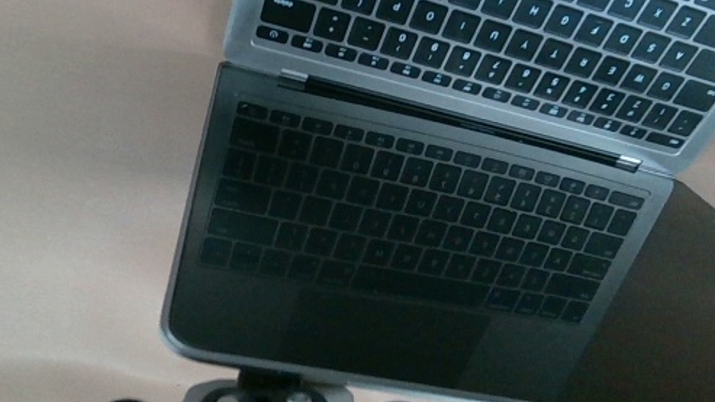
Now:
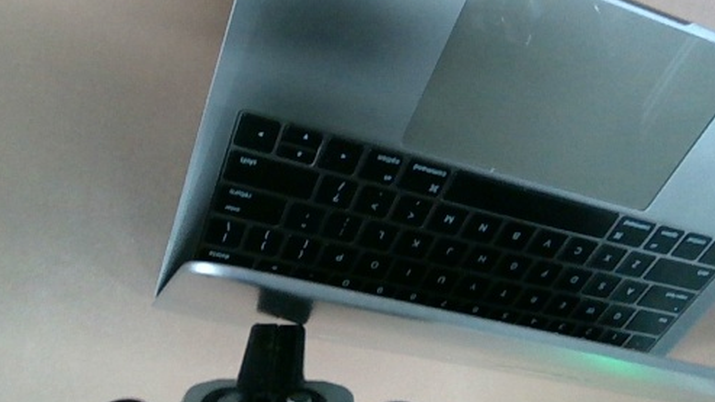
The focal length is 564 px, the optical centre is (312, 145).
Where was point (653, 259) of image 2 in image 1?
[704, 16]
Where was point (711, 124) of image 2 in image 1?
out of view
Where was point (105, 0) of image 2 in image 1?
out of view
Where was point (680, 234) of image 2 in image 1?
out of view
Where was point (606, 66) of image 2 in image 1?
out of view
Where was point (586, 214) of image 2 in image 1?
out of view
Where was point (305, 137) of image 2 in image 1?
out of view
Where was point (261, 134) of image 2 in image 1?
out of view
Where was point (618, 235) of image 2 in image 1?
out of view
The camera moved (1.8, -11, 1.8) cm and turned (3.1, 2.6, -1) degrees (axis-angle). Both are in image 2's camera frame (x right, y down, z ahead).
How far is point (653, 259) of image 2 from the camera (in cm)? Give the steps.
Same point in image 1: (704, 16)
Lens distortion: small
Without the rotation = (704, 16) rotated by (-3.1, -2.6, 1) degrees = (665, 57)
Disparity in y = 57 - 259 = -202 px
Pixels from centre = 57 - 145 = -88 px
Depth = (focal length * move down - pixels from centre * move ahead) / disparity = (564 * (-11) - (-88) * 1.8) / (-202) = (-6204 - (-158.4)) / (-202) = -6045.6 / (-202) = 29.9 cm
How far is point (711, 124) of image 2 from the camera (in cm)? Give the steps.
Same point in image 1: out of view, so can't triangulate
Depth by eye: about 25.5 cm
